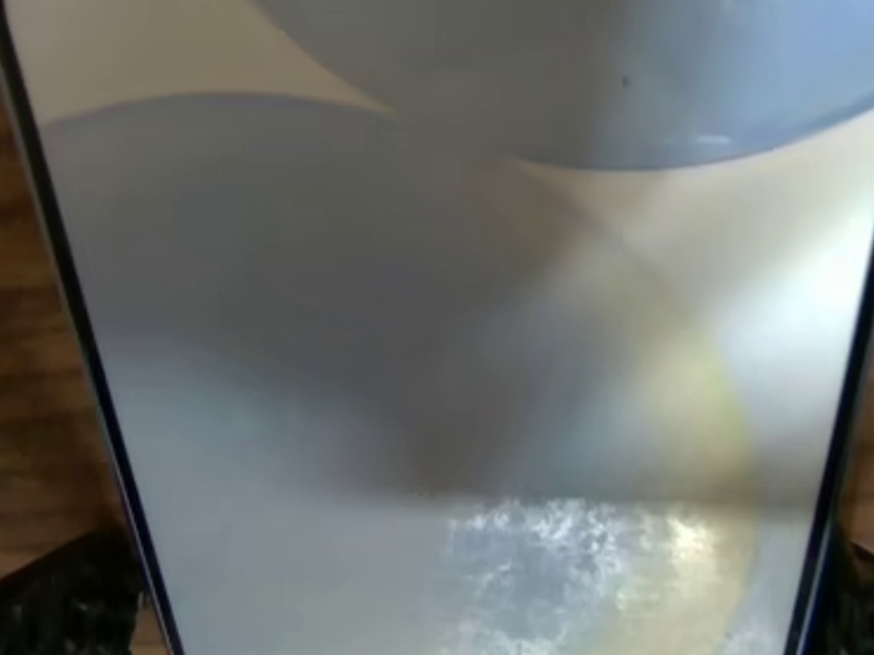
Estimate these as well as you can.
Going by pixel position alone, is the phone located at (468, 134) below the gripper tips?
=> No.
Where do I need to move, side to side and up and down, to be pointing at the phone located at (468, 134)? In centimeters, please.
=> Right 0.1 centimetres; up 5.6 centimetres.
